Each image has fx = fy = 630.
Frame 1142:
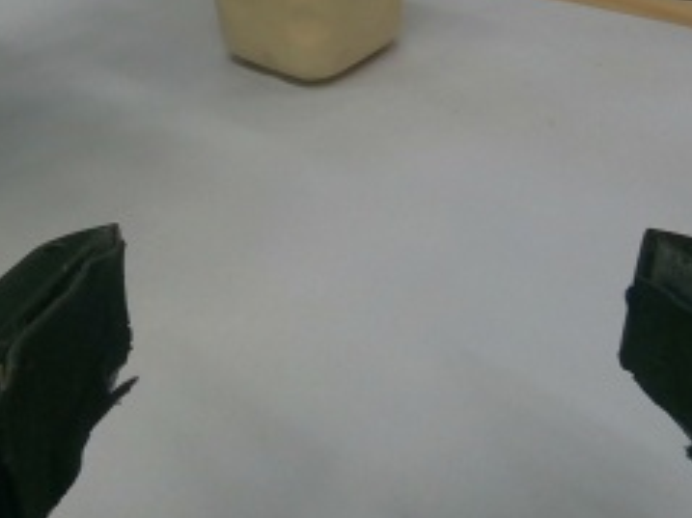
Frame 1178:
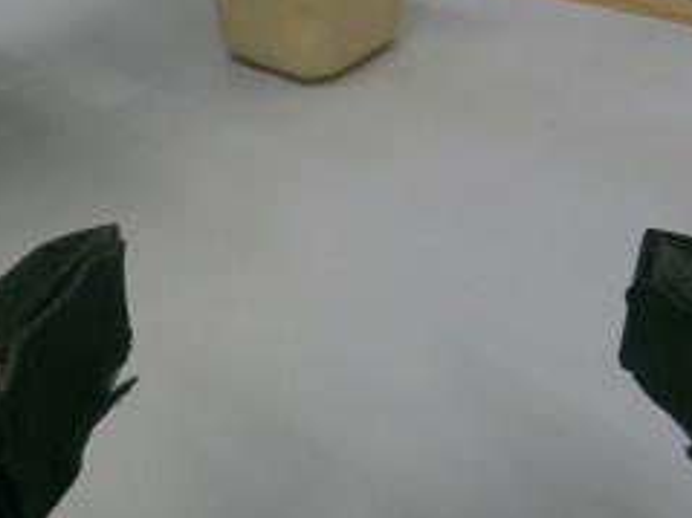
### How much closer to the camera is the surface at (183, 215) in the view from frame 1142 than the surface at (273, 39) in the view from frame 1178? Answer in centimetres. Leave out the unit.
6.2

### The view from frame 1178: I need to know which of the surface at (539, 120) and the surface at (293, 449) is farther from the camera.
surface at (539, 120)

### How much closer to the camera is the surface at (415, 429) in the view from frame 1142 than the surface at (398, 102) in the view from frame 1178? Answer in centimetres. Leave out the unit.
13.1

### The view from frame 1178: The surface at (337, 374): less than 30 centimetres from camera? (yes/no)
yes

